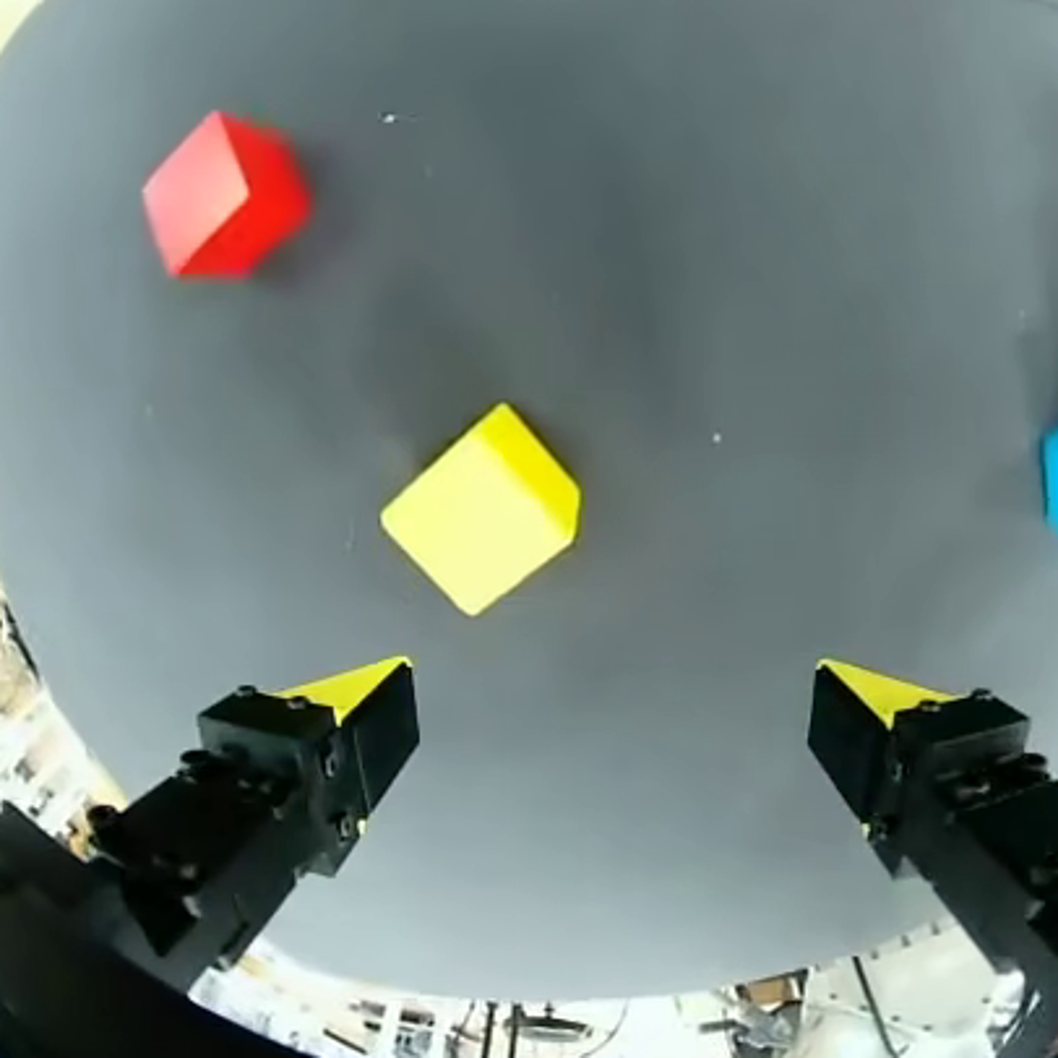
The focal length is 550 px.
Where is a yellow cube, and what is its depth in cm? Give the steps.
Location: (491, 509)
Endpoints: (438, 457), (536, 569)
Size in pixels = sqrt((536 - 438)^2 + (569 - 457)^2) = 149 px
Physical size: about 3.1 cm
Distance = focal length * physical size / size in pixels = 550 * 3.1 / 149 = 11.4 cm
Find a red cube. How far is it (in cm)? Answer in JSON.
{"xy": [230, 194], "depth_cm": 8.9}
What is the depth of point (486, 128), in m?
0.11
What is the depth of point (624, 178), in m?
0.12
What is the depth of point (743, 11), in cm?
10.4
